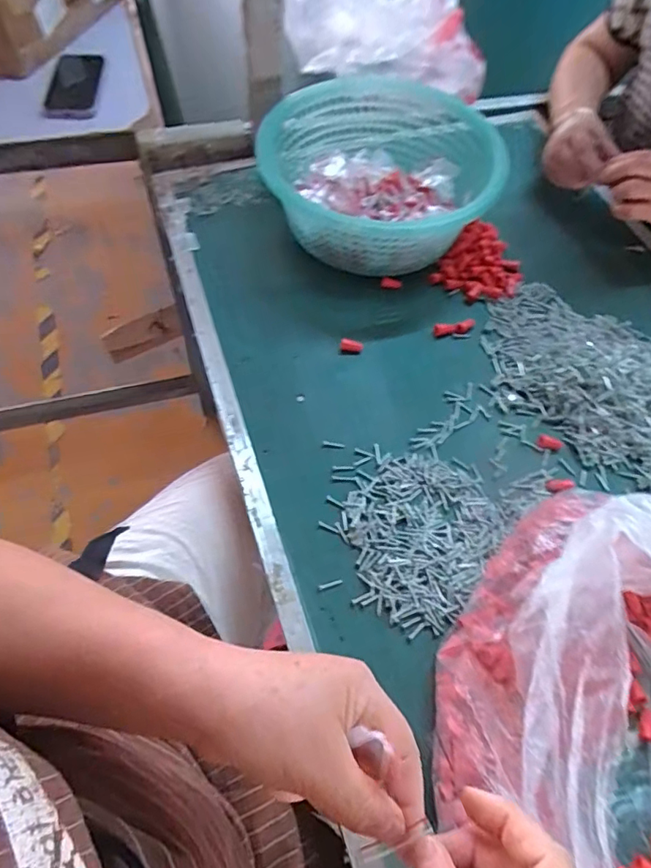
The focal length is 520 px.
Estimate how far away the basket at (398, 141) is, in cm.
64.7
